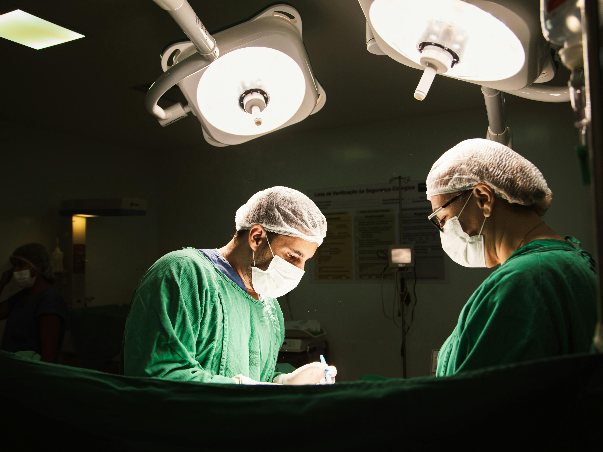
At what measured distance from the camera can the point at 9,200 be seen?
3233mm

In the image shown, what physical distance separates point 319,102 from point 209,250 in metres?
0.69

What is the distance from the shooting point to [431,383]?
53 centimetres

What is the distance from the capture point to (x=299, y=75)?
103cm

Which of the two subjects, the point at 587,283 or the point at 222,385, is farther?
the point at 587,283

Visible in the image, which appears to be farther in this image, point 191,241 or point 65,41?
point 191,241

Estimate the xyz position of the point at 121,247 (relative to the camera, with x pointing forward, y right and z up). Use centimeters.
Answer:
(363, -160, -19)

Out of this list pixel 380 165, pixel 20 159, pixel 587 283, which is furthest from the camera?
pixel 20 159

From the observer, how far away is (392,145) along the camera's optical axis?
102 inches

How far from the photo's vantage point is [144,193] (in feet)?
11.4

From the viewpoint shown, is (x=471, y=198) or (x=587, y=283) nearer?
(x=587, y=283)

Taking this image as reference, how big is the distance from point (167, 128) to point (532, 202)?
7.83ft

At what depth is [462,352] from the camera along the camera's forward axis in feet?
2.81

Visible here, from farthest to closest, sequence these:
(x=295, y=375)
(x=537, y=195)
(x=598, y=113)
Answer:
(x=295, y=375) → (x=537, y=195) → (x=598, y=113)

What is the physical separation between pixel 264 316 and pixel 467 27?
3.77 ft

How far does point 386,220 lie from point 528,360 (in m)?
1.93

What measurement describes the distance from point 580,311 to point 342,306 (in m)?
1.87

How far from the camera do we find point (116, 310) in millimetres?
3437

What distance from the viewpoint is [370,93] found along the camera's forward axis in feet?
7.82

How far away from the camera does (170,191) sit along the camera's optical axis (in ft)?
8.85

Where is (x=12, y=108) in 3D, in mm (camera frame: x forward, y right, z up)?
(2893, -2030, 830)

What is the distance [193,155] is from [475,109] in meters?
1.82

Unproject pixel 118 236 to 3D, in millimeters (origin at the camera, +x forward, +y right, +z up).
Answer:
(3611, -1616, -95)
